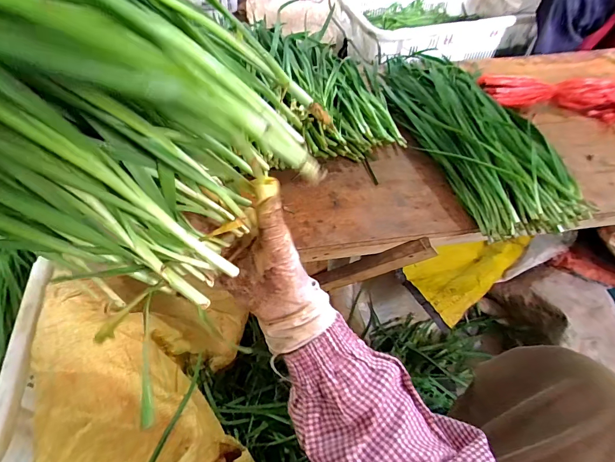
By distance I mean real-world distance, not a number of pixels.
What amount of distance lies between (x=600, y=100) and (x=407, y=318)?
54.5cm

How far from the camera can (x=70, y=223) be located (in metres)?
0.19

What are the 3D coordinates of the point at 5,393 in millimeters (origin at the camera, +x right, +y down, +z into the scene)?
(-388, 209, 454)

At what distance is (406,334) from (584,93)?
578 millimetres

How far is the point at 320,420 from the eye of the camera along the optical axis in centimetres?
28.8

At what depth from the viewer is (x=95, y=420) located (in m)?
0.37

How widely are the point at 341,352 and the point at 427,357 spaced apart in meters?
0.57

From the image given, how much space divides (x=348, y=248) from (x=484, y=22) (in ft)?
3.12

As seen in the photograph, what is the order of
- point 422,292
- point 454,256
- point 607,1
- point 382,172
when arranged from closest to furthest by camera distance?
point 382,172 < point 422,292 < point 454,256 < point 607,1

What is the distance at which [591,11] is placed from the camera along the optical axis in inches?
34.18

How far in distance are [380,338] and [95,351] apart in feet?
1.90

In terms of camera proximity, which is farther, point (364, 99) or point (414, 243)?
point (364, 99)

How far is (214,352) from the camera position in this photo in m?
0.70

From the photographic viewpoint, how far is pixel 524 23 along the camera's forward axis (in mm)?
1035

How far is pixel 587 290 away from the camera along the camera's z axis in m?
0.76

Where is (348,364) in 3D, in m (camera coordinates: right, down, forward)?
(0.033, 0.108, 0.285)

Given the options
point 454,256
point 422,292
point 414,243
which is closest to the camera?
point 414,243

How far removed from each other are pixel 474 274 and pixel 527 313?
0.17 metres

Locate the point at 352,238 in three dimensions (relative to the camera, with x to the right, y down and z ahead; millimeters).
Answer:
(62, 11, 488)

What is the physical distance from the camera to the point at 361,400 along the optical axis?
0.906 ft

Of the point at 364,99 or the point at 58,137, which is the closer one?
the point at 58,137

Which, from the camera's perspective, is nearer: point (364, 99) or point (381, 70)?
point (364, 99)

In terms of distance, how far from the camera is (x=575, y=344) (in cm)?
72.2
